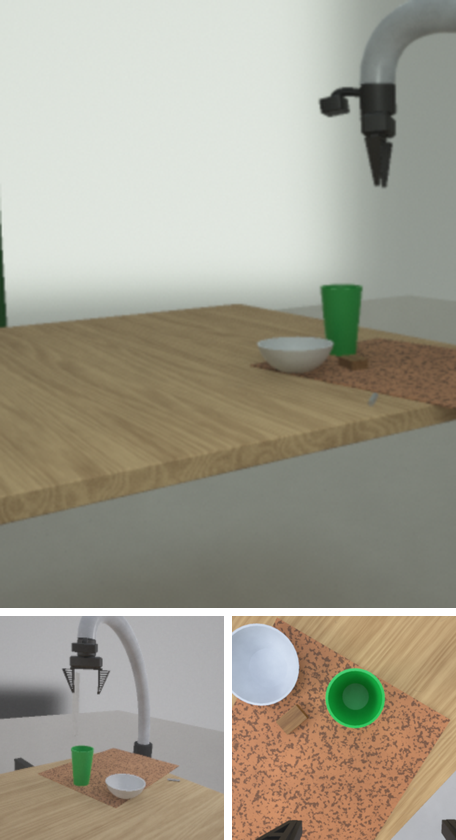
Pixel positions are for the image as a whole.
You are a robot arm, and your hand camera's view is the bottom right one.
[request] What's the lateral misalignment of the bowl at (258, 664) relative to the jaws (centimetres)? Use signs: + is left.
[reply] 15.7
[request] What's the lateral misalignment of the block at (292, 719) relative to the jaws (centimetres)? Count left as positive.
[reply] 10.6
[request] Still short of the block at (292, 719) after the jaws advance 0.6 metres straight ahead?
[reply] no
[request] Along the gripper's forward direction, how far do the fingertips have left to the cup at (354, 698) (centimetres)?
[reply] 26.3
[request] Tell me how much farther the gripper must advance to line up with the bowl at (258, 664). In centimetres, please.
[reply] 26.3
